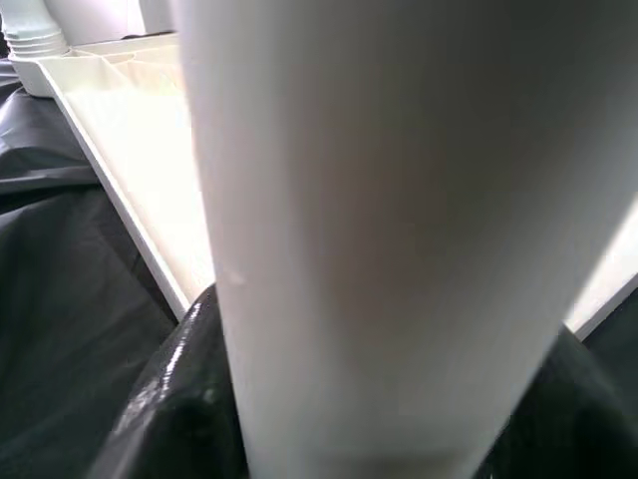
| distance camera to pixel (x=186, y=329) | 7 cm. |
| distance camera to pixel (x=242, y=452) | 6 cm. |
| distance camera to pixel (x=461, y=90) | 4 cm. |
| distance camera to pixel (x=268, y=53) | 5 cm. |
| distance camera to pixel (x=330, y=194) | 5 cm. |
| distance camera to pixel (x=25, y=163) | 29 cm. |
